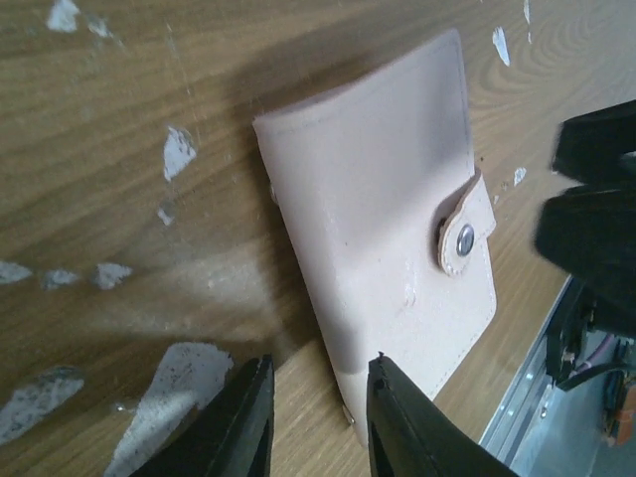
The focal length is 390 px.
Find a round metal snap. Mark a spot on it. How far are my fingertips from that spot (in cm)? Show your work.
Where the fingertips would meet: pixel (319, 382), depth ≈ 9.5 cm
Round metal snap: pixel (462, 238), depth ≈ 11.8 cm
Ahead = object depth - fingertip depth = 11.8 - 9.5 = 2.3 cm
Right of the fingertips ≈ 4.3 cm
Down from the fingertips ≈ -3.5 cm
Distance = √(ahead² + right² + down²) = √(2.3² + 4.3² + (-3.5)²) = 6.0 cm
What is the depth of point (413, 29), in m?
0.122
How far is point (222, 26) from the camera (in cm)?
7.6
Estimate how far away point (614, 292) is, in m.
0.082
